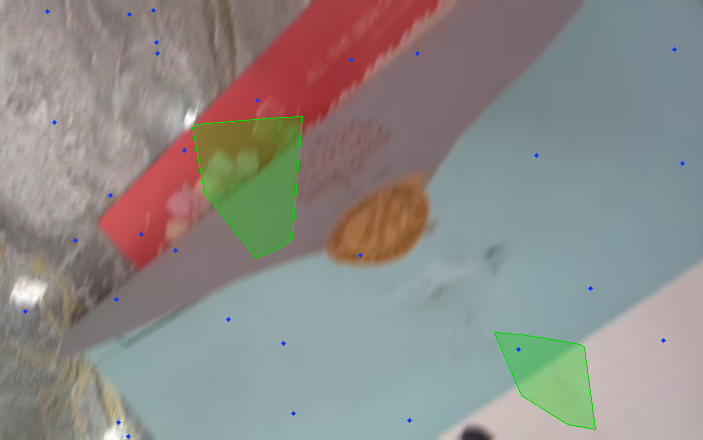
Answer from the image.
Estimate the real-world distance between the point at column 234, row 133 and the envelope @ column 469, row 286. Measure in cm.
9.5
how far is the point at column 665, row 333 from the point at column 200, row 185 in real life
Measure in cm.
16.7
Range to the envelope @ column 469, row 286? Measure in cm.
19.8
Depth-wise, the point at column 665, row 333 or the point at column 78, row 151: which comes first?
point at column 78, row 151
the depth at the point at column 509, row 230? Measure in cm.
19.5
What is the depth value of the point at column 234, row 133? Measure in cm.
16.4
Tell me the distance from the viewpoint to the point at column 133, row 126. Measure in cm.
15.5
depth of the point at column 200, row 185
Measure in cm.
16.6
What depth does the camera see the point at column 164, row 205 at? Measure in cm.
16.5
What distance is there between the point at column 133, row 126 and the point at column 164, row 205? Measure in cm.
2.7
